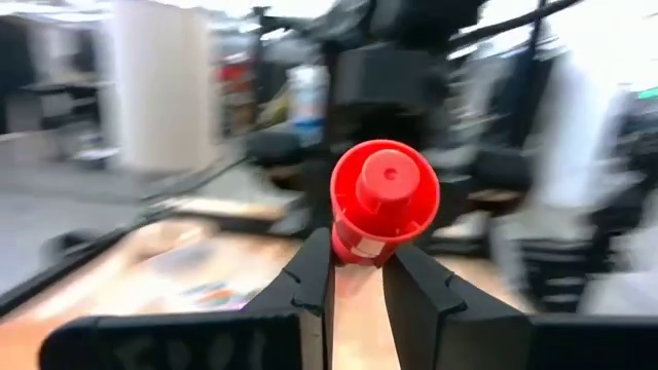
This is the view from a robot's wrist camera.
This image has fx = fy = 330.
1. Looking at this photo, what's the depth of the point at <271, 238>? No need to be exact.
0.69 metres.
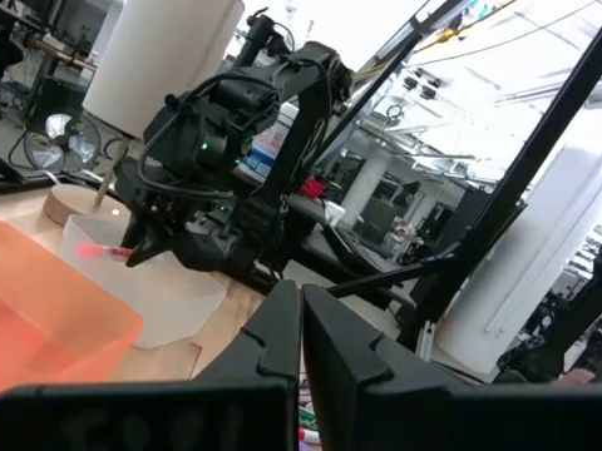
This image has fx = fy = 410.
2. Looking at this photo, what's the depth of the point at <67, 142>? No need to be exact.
2.76 metres.
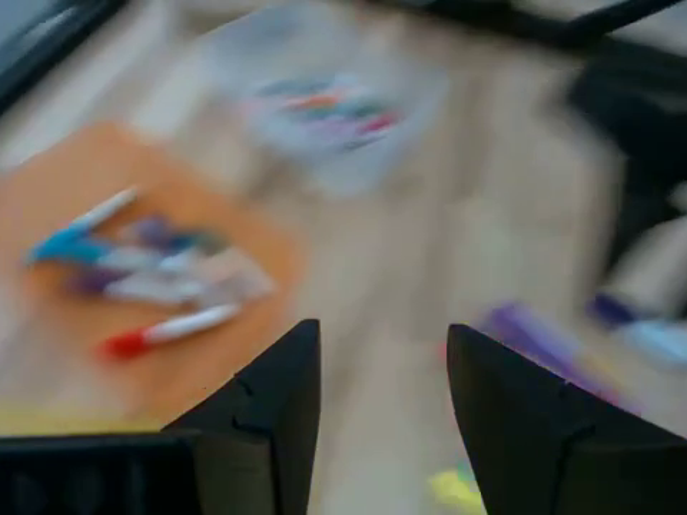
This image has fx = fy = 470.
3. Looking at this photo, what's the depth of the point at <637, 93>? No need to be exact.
0.18 metres.
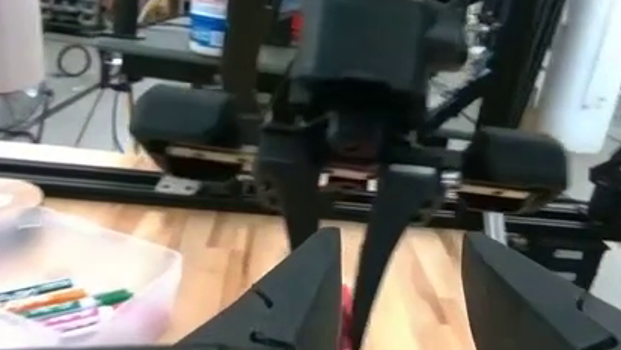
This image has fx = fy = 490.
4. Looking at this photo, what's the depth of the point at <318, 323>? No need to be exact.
0.08 metres.
